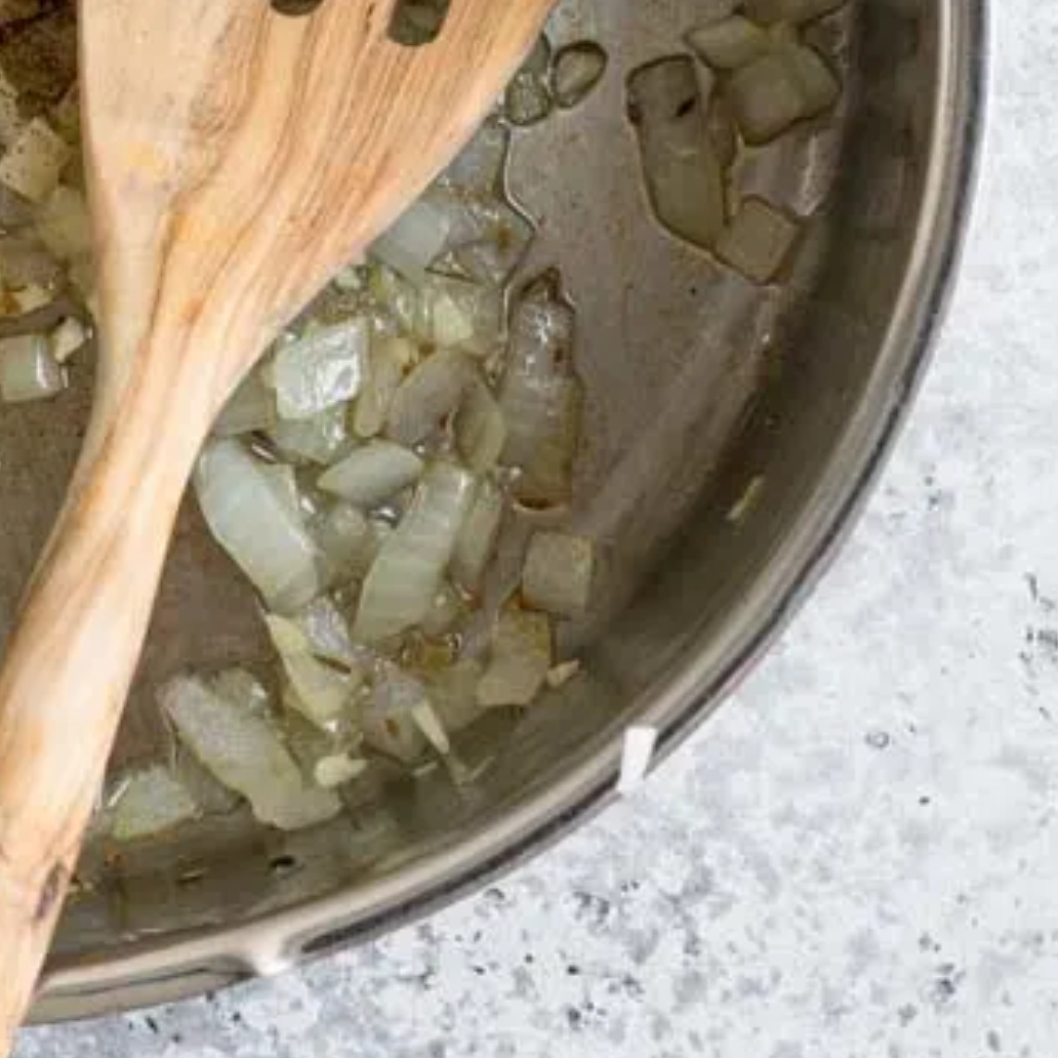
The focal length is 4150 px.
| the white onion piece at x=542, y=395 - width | 1.3 centimeters |
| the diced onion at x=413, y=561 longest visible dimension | 3.0 centimeters |
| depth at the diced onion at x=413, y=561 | 64.6 centimeters |
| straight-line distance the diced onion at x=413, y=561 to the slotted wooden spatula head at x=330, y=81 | 8.2 centimeters |
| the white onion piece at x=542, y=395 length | 3.7 centimeters |
